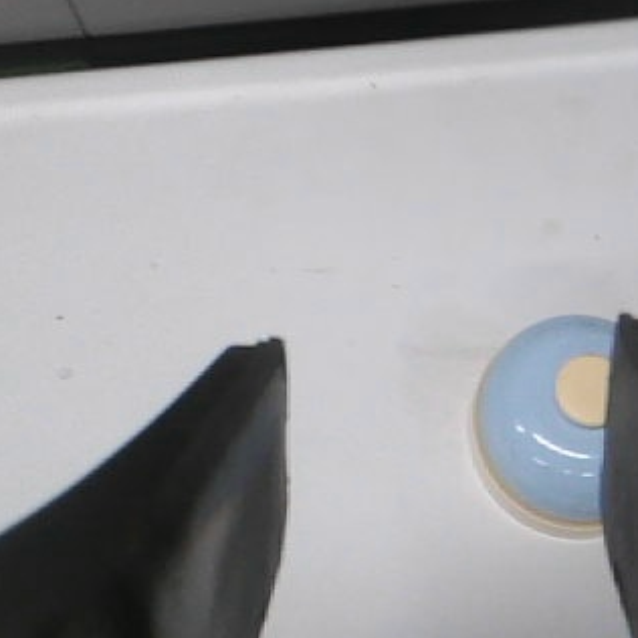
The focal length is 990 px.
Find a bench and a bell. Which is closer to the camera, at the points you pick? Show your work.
Bench: at (99, 219), depth ≈ 34.1 cm
Bell: at (546, 418), depth ≈ 27.4 cm
Depths: 27.4 < 34.1
Closer to the camera: bell
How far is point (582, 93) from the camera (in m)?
0.366
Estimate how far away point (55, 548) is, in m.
0.073
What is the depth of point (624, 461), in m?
0.114
